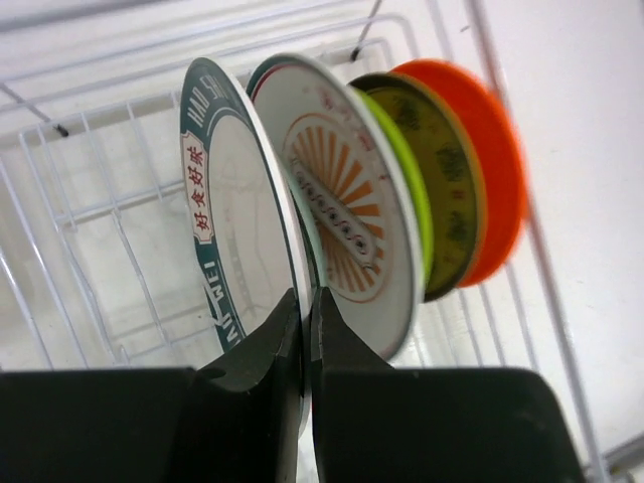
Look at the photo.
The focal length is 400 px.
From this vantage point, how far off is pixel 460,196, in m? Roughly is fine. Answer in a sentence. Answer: From the lens, pixel 460,196 is about 0.22 m away.
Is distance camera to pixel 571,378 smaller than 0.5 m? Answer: Yes.
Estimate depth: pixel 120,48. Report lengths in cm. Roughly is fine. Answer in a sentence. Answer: Pixel 120,48 sits 29 cm from the camera.
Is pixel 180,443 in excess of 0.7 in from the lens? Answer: Yes.
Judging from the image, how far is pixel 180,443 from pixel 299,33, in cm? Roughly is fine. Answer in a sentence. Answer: distance from pixel 180,443 to pixel 299,33 is roughly 34 cm
